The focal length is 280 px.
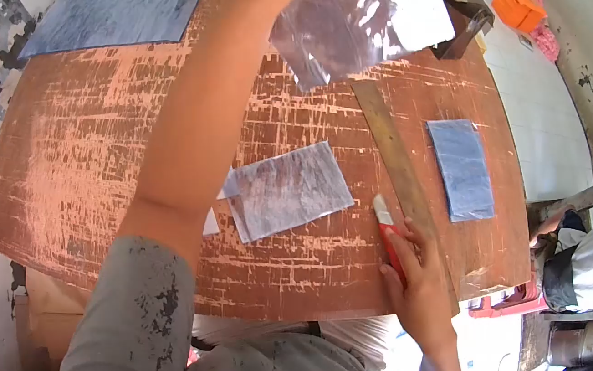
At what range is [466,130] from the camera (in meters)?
0.45

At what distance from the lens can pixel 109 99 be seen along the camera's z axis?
16.50 inches

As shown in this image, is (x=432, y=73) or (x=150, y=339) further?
(x=432, y=73)

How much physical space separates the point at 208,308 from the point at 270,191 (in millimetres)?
194

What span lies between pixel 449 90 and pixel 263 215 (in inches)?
17.35

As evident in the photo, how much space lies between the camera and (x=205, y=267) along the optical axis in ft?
1.22

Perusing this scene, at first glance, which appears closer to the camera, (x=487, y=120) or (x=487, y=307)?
(x=487, y=120)

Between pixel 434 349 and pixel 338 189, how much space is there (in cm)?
27.6

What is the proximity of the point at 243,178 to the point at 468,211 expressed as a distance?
1.232ft

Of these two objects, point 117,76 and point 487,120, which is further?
point 487,120

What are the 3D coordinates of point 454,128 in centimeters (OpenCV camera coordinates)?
(29.2, -10.0, 45.1)

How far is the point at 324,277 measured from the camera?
0.38 meters

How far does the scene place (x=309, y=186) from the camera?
410 millimetres

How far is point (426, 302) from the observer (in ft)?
0.98

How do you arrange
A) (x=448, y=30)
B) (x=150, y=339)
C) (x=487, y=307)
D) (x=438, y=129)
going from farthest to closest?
(x=487, y=307), (x=438, y=129), (x=448, y=30), (x=150, y=339)

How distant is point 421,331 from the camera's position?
302 mm

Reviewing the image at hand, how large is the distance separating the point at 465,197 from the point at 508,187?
134 millimetres

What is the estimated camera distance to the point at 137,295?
185 mm

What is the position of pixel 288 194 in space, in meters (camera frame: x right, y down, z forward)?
(-0.011, 0.012, 0.407)

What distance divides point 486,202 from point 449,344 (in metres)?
0.26

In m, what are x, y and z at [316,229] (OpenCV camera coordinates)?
(0.028, 0.064, 0.399)

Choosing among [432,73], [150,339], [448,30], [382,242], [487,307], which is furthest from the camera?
[487,307]

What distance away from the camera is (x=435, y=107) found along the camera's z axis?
0.48 m
